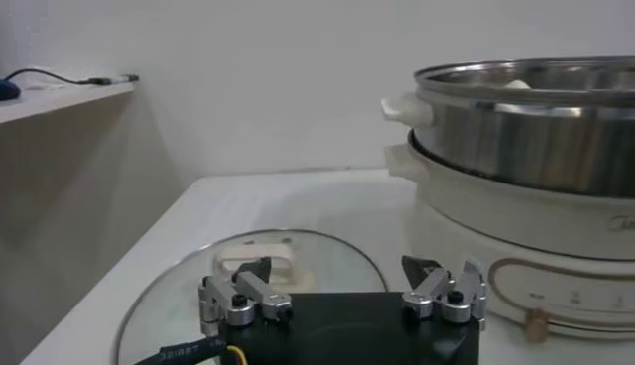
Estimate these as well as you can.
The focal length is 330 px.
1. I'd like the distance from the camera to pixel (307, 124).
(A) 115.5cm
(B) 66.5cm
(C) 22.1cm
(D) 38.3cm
(B)
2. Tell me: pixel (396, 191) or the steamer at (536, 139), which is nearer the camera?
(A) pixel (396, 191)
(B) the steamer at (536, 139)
(B)
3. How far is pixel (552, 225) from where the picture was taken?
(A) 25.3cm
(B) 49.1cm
(A)
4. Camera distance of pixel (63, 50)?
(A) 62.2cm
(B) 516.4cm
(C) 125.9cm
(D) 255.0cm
(A)
